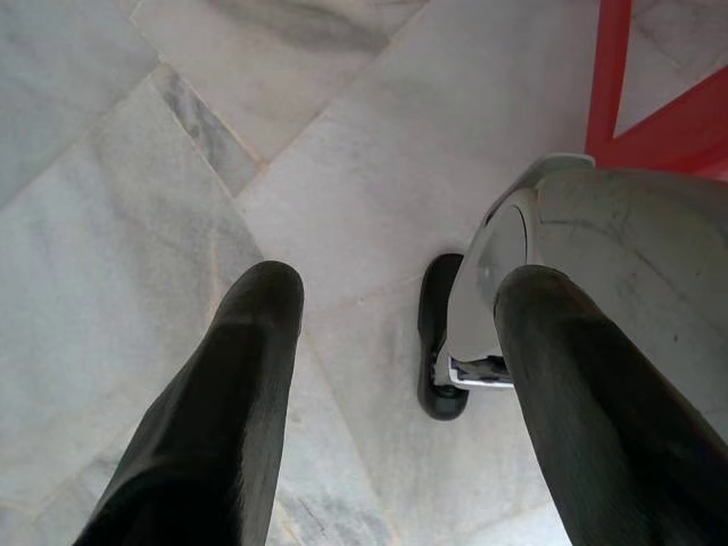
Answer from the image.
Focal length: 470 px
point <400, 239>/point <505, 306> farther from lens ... point <400, 239>
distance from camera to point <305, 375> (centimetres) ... 57.9
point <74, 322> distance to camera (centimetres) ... 59.7
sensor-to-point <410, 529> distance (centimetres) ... 57.5
